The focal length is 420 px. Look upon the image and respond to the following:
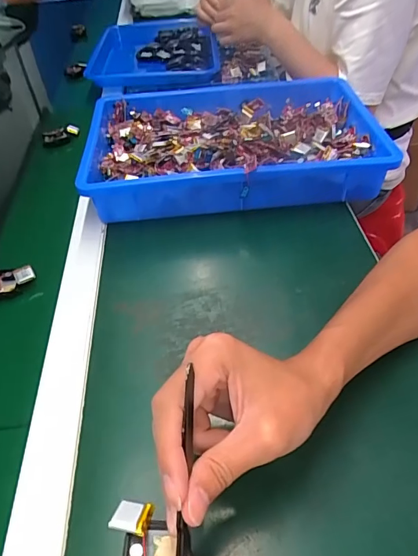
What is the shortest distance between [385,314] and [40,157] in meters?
0.59

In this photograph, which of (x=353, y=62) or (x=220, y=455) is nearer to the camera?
(x=220, y=455)

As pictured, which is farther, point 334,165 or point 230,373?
point 334,165

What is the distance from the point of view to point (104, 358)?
37.4 cm

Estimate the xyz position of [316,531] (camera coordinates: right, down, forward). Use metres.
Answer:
(0.071, 0.167, 0.277)

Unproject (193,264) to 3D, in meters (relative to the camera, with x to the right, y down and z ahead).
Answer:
(-0.017, -0.015, 0.463)

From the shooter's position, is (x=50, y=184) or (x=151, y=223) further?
(x=50, y=184)

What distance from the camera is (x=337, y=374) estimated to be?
0.28m

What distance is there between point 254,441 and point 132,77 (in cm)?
70.4

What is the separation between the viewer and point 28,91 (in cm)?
153.1

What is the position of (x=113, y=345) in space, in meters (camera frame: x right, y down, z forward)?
(-0.087, 0.062, 0.384)

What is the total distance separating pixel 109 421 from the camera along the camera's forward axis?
341 millimetres

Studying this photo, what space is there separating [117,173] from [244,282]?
224mm

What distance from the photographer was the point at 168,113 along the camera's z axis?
623mm

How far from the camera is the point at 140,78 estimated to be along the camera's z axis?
0.75m

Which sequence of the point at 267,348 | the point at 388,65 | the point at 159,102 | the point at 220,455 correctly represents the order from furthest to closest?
the point at 388,65, the point at 159,102, the point at 267,348, the point at 220,455

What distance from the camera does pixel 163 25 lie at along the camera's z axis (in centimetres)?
95.2

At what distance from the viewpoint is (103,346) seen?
0.38 metres

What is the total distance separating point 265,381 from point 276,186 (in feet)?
0.94

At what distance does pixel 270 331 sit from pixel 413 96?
0.65m

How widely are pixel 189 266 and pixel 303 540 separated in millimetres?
276

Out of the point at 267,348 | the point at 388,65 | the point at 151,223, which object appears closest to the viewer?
the point at 267,348

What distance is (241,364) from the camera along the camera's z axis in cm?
25.2
